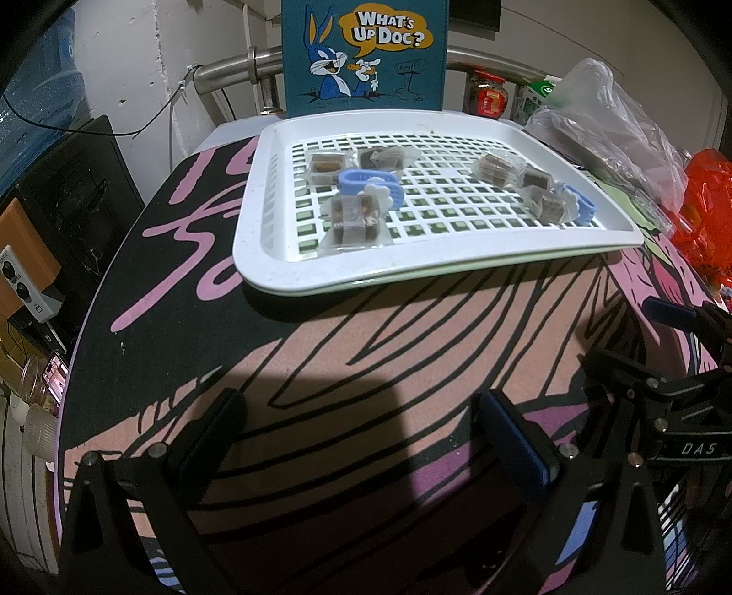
Straight-line distance, pixel (399, 224) to pixel (304, 381)?
a: 24 cm
b: 16 cm
c: 11 cm
Answer: c: 11 cm
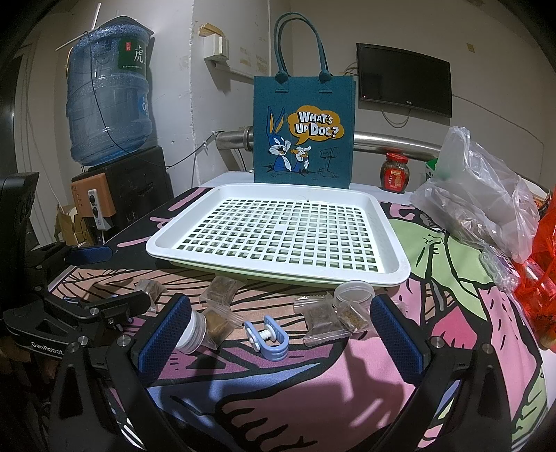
Straight-line distance, pixel (160, 109) to pixel (249, 265)?
a: 106 cm
b: 61 cm
Answer: b: 61 cm
